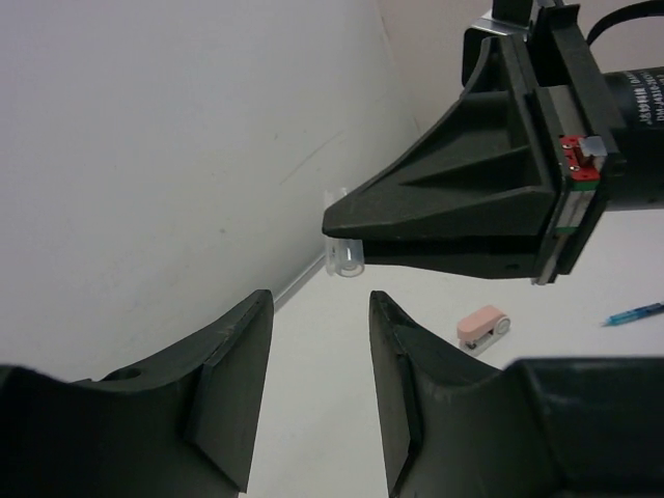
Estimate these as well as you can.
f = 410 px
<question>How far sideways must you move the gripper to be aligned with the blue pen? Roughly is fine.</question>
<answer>Probably 34 cm right.</answer>
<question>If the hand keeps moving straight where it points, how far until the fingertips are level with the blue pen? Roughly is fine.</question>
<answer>14 cm or so.</answer>
